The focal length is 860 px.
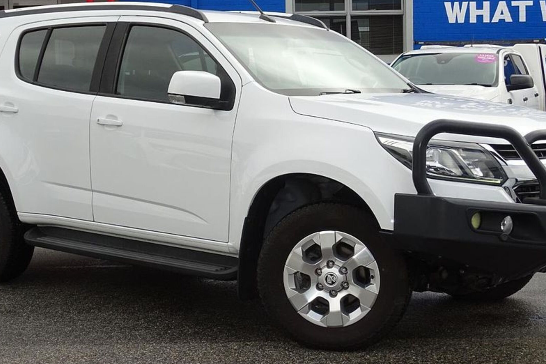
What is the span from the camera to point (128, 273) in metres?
6.78

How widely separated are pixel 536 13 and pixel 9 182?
11.9 metres

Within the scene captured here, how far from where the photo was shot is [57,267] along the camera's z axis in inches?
280

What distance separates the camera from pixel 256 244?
16.0 ft

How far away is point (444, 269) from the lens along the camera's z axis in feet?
15.4

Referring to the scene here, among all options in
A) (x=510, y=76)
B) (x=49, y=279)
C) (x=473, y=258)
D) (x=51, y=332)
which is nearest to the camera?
(x=473, y=258)

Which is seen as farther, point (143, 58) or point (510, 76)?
point (510, 76)

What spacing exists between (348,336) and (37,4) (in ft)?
39.4

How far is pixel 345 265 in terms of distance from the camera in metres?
4.46

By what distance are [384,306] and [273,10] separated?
11400mm

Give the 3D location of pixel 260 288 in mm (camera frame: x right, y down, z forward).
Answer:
(-69, 573, 4675)

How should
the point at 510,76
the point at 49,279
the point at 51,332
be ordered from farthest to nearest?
1. the point at 510,76
2. the point at 49,279
3. the point at 51,332

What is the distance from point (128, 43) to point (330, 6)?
10.3m

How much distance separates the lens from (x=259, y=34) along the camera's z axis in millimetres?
5460

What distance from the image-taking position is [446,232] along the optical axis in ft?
13.5

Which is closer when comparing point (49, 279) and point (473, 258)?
point (473, 258)

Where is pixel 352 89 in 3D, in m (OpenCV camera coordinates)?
(0.48, -0.56, 5.22)

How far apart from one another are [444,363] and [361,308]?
0.50 meters

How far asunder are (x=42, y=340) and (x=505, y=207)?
8.70 feet

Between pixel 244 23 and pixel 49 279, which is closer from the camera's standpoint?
pixel 244 23

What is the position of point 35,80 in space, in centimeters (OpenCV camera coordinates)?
(-165, -70, 598)

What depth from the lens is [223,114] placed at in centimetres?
489

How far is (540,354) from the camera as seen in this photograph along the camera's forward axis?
179 inches
